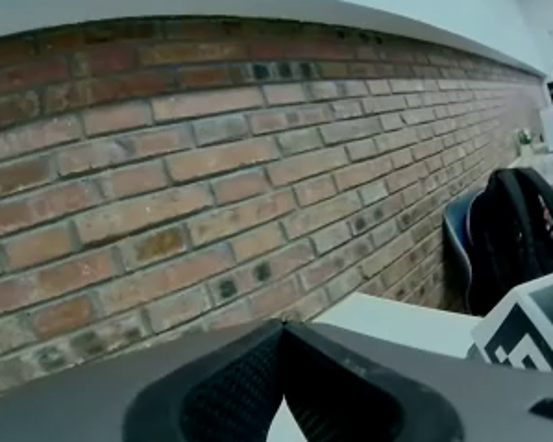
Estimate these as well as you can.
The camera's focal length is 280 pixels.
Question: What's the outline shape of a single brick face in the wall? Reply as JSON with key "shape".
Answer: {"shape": "rectangle"}

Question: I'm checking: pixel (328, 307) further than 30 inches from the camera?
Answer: No

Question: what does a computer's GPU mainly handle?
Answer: graphics and parallel computation

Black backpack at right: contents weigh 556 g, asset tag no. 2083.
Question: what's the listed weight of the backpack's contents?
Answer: 556 g

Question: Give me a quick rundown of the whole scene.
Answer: A wrist or gripper camera looks toward a long brick wall running off to the right, with a white surface in front of it. A black backpack hangs on a blue-grey chair at the right, above a white object with a black and white pattern. Dark gripper fingers fill the bottom of the view.

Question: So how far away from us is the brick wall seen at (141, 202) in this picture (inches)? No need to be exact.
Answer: 18

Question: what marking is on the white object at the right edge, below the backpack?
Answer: black and white blocky, tag-like pattern

